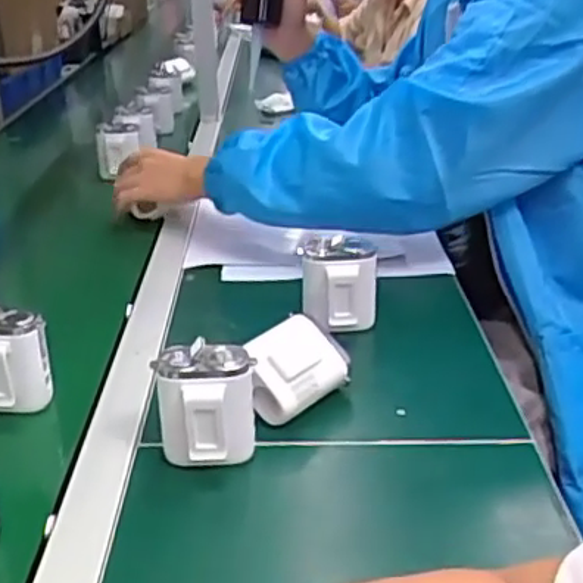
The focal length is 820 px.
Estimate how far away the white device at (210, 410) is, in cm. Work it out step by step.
Edges: (200, 336), (200, 467)
Actual size ≈ 9.4 cm
Size in the image = 467 − 336 = 131 px
Depth = focal length × actual size / size in the image = 820 × 9.4 / 131 = 58.8 cm
